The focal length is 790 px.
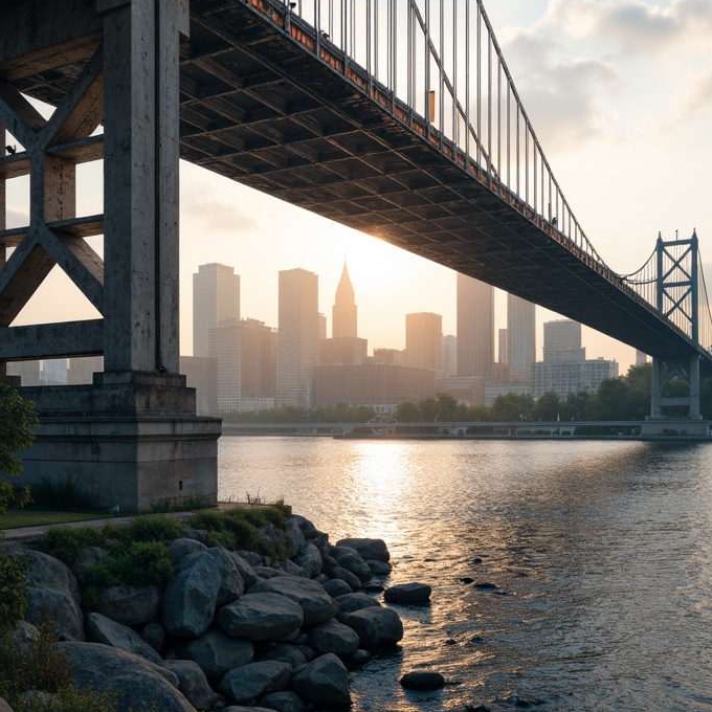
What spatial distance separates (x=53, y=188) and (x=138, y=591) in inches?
457

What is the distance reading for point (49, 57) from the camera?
21033 millimetres

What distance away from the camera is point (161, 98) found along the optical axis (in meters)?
19.2

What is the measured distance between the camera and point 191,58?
27.3 meters

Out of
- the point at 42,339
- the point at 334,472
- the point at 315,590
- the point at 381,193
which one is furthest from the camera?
the point at 334,472

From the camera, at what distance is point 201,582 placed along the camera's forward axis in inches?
551

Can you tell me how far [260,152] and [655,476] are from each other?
4069cm

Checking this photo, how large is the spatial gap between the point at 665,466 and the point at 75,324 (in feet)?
215

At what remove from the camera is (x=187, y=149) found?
128 feet

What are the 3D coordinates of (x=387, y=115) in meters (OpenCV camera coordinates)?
(1.38, -10.35, 33.85)

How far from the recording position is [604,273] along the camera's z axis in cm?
7518

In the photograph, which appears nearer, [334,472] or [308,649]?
[308,649]

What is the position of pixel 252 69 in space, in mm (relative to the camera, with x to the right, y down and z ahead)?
(-3880, -10800, 29683)

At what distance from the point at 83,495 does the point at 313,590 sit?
584 cm

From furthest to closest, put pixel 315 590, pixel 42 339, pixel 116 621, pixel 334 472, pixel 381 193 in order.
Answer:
pixel 334 472, pixel 381 193, pixel 42 339, pixel 315 590, pixel 116 621

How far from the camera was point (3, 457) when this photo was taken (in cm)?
1024

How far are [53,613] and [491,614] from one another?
463 inches

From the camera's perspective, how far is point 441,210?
53012 mm

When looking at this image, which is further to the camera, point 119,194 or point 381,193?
point 381,193

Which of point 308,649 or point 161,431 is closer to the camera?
point 308,649

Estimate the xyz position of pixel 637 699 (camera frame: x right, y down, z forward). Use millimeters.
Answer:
(5000, 6110, 14050)

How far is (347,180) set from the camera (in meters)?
44.9

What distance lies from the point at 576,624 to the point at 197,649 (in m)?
9.75
